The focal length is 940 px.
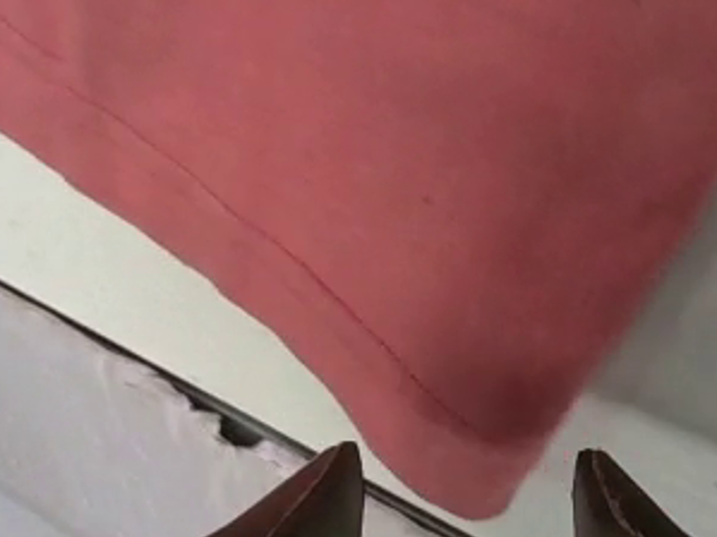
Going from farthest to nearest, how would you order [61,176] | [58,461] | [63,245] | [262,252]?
[58,461], [63,245], [61,176], [262,252]

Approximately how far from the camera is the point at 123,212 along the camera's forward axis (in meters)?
0.210

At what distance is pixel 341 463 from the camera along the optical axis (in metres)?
0.141

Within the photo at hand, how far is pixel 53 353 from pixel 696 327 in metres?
0.181

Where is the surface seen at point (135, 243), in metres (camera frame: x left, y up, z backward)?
(0.049, 0.005, -0.223)

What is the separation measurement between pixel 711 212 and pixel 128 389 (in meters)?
0.164

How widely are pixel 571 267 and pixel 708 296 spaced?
0.071 feet

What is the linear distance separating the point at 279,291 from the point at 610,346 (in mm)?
70

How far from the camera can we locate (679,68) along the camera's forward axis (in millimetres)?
121

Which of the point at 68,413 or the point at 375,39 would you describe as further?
the point at 68,413

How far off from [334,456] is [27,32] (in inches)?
4.41

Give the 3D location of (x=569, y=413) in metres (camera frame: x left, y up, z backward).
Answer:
(-0.038, -0.026, -0.167)

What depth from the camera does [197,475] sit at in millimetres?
250

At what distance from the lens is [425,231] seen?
0.521ft

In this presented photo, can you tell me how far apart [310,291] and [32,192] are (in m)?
0.089

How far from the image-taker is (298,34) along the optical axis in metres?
0.159

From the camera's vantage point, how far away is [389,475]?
8.08 inches

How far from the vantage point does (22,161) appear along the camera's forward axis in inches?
9.24

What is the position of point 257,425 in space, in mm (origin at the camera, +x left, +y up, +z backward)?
(24, -38, -229)

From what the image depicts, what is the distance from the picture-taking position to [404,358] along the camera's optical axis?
172 millimetres

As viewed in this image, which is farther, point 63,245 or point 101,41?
point 63,245

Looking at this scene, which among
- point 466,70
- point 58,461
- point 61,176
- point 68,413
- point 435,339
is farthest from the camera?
point 58,461

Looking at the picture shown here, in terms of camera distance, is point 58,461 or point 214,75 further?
point 58,461
